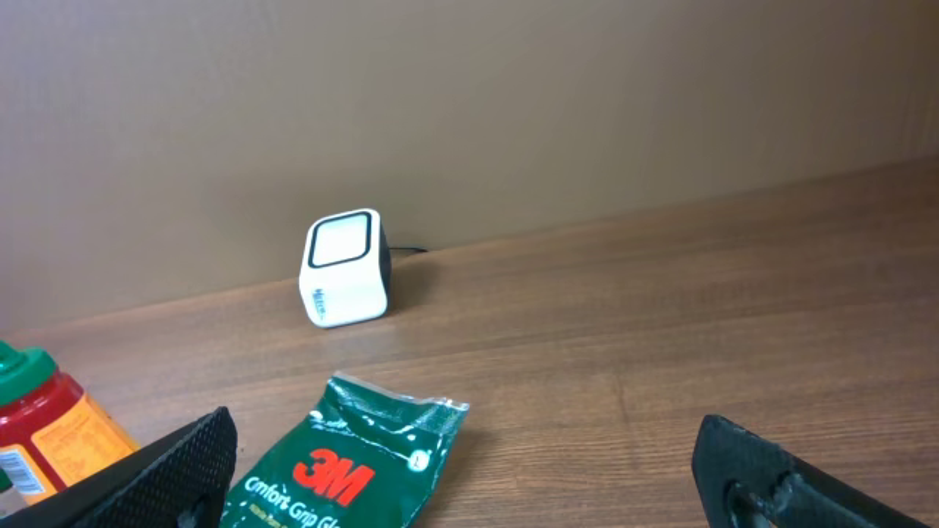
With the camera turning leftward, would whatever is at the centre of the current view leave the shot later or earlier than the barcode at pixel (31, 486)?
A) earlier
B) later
A
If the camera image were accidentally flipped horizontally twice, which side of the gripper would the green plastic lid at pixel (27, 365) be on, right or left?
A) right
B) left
B
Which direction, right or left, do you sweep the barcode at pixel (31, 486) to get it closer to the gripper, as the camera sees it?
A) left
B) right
B
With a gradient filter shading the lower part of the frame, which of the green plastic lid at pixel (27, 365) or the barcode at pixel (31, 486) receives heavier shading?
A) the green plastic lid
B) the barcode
B
